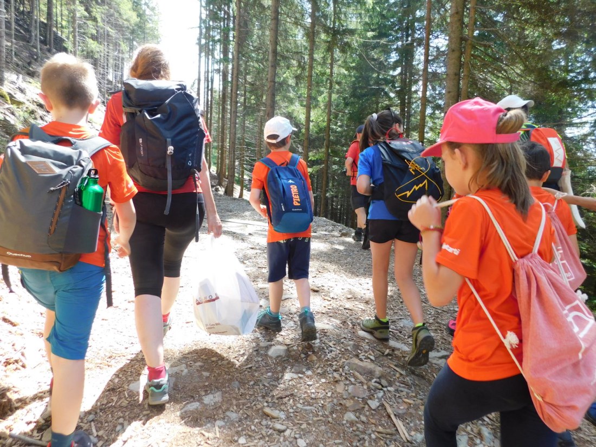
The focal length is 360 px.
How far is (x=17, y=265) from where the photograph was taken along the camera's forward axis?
1688mm

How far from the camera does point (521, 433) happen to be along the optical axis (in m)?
1.44

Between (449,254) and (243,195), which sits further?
(243,195)

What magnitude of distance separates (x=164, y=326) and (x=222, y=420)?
3.80 feet

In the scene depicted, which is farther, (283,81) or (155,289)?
(283,81)

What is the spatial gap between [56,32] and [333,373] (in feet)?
136

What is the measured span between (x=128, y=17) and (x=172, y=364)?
41.4 m

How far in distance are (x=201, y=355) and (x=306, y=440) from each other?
3.85 feet

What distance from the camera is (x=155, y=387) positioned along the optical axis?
2.32m

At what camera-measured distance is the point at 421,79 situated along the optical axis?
13125mm

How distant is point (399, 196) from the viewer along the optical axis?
3018 mm

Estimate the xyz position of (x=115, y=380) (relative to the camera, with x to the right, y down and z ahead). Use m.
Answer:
(-1.31, 1.12, 2.57)

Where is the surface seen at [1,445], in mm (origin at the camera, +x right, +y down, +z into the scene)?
(-1632, 1221, 1979)

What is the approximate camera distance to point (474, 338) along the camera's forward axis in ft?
4.80

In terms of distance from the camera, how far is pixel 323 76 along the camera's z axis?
1700 cm

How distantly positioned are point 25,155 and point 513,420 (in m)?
2.40

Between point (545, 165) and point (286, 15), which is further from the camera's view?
point (286, 15)

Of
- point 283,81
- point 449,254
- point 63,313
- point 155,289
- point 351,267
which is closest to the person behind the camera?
point 449,254

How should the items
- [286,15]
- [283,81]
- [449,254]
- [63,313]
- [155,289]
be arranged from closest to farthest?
[449,254], [63,313], [155,289], [286,15], [283,81]

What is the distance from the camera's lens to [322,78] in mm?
17562

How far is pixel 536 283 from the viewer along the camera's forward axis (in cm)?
132

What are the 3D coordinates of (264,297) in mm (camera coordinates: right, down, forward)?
(-405, 901, 4359)

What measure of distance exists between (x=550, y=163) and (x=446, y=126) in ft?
5.45
